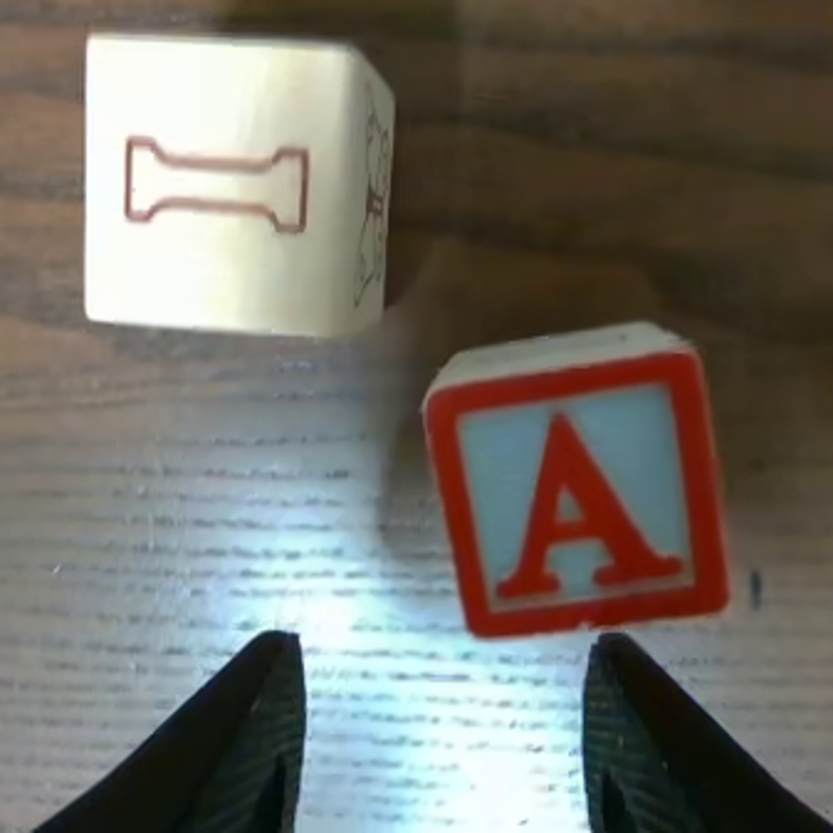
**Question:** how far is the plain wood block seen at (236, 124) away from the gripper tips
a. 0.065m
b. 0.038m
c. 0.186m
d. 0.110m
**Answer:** a. 0.065m

